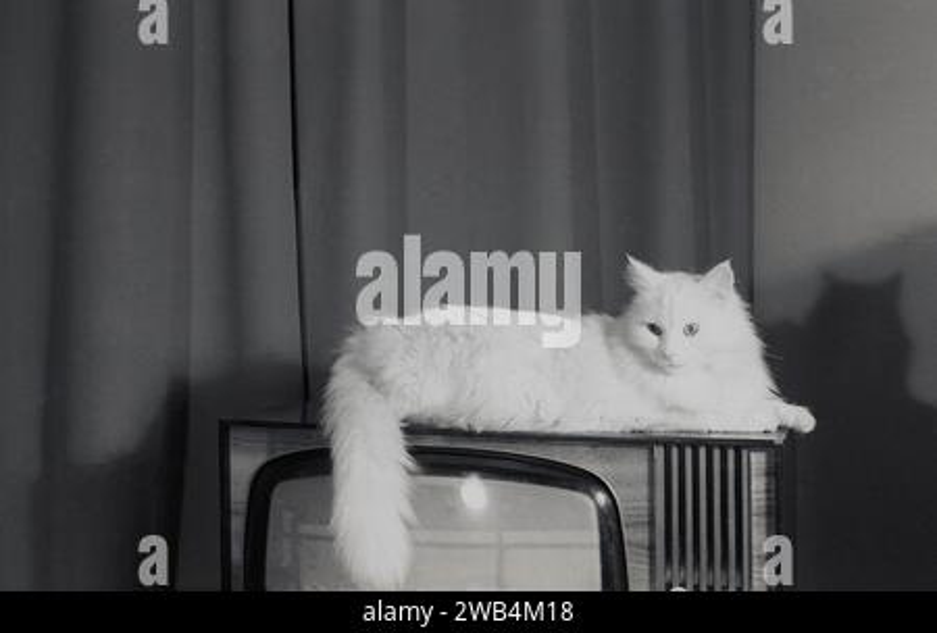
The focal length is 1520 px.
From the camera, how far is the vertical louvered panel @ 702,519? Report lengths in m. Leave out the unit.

1.80

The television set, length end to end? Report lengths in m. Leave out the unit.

0.68

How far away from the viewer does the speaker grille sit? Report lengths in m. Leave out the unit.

1.80

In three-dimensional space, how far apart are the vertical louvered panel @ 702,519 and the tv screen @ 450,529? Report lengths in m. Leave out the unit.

0.31

